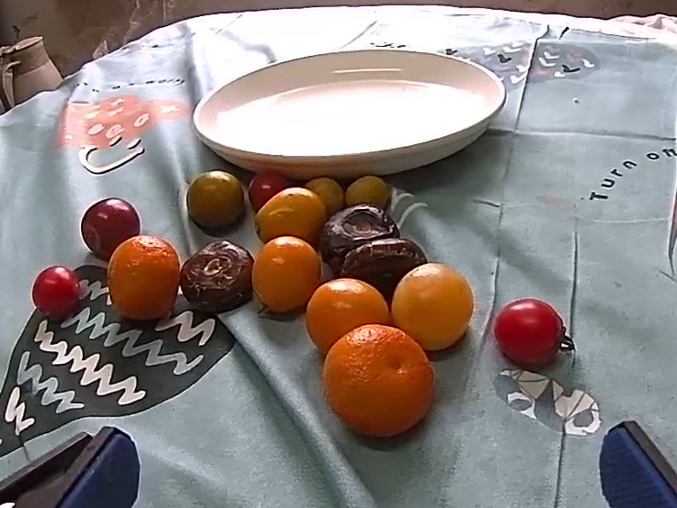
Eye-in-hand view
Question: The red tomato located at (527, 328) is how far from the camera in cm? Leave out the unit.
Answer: 23.8

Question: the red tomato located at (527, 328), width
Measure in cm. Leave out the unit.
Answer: 3.1

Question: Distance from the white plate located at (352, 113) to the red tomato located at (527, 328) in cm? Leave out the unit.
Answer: 29.5

